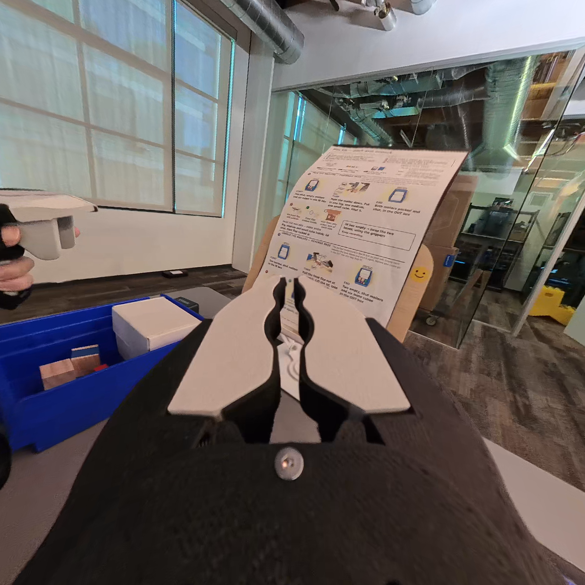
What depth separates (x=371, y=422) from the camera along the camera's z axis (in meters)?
0.062

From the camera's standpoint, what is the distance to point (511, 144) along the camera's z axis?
457.3cm

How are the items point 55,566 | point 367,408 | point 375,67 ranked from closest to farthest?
point 55,566, point 367,408, point 375,67

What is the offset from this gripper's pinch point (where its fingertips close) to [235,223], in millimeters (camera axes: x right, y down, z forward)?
(-873, -1044, 3591)

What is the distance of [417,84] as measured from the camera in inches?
117.62

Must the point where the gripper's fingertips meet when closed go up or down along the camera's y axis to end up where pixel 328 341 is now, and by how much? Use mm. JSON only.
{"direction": "down", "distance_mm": 24}

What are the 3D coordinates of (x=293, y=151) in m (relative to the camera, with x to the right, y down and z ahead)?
(0.019, -2.495, 4.346)

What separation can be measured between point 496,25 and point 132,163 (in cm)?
334.4

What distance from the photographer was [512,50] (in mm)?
1828

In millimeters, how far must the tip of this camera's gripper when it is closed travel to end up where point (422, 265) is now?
308

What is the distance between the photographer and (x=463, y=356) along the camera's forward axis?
7.700 ft

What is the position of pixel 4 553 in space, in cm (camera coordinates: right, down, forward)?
(-28.0, 25.4, 23.8)

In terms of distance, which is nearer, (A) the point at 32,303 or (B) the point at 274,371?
(B) the point at 274,371

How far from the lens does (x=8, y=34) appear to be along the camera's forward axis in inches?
69.25

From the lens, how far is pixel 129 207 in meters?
2.656

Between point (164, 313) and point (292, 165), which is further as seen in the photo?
point (292, 165)

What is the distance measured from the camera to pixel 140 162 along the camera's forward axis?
2610 millimetres

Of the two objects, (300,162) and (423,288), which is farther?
(300,162)

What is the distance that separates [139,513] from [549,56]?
14.123 feet

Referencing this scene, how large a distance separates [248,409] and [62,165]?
123.05 inches

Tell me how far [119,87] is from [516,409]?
13.950 feet

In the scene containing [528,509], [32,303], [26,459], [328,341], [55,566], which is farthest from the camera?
[32,303]

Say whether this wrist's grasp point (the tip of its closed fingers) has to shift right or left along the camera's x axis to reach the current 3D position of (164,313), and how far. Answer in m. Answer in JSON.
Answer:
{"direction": "left", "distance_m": 0.258}

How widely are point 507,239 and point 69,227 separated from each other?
228.72 inches

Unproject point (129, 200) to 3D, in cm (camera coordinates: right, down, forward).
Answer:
(-175.2, -98.1, 263.1)

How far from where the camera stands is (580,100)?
2391 millimetres

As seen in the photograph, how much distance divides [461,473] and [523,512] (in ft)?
1.696
